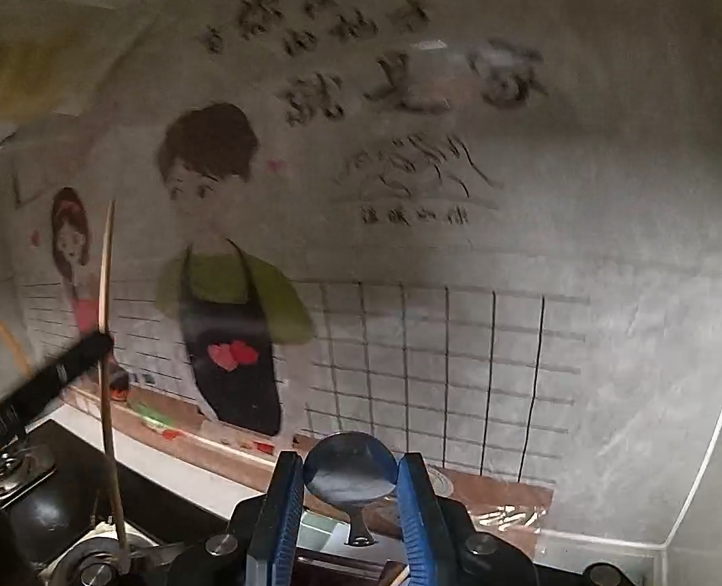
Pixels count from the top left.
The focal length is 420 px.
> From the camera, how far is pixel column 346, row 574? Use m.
About 0.295 metres.
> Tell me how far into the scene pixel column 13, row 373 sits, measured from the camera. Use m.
About 0.834 metres.
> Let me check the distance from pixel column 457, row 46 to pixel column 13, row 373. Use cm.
About 121.7 centimetres.
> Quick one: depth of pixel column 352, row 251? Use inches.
About 15.0 inches.
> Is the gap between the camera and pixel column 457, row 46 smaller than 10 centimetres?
No.
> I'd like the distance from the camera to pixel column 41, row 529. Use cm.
About 43.3 centimetres.
